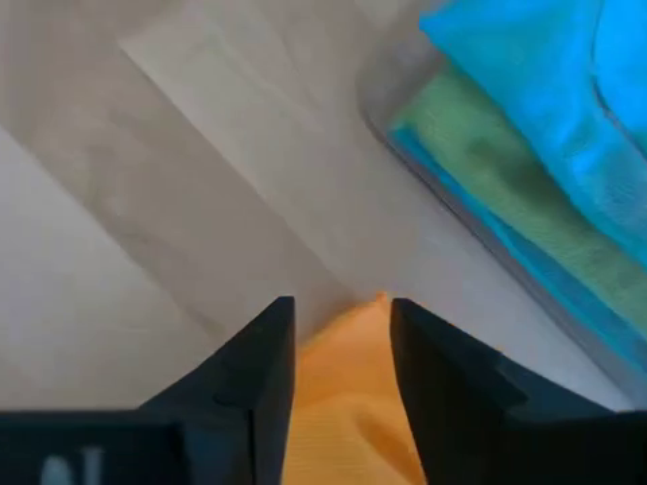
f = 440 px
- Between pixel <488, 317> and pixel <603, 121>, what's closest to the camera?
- Pixel <603, 121>
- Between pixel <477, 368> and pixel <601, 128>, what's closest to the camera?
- Pixel <477, 368>
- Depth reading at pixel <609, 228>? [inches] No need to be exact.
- 6 inches
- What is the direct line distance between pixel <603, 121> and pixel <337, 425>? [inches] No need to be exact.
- 6 inches
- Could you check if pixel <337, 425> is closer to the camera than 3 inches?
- No
